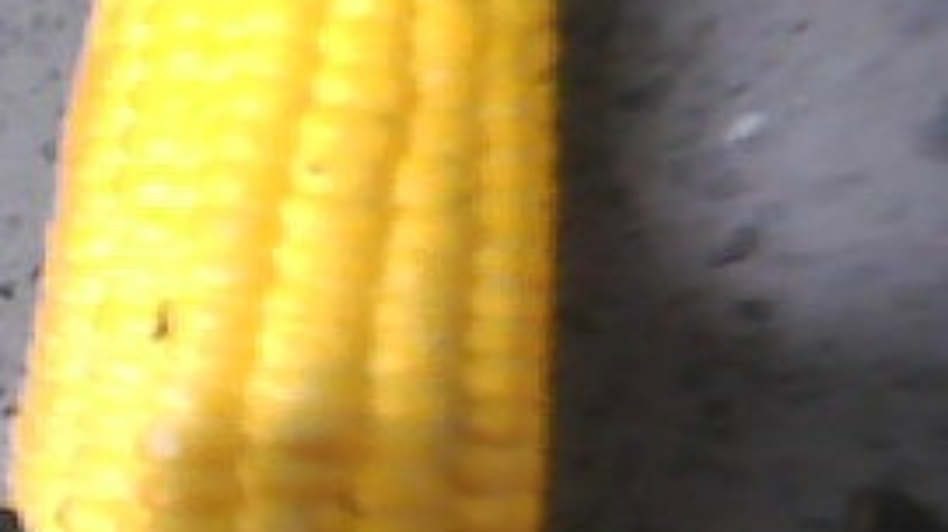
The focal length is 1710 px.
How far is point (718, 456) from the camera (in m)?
0.181
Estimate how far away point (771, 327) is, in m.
0.182
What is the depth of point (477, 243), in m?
0.148
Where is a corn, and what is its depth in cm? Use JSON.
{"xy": [281, 439], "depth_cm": 13.9}
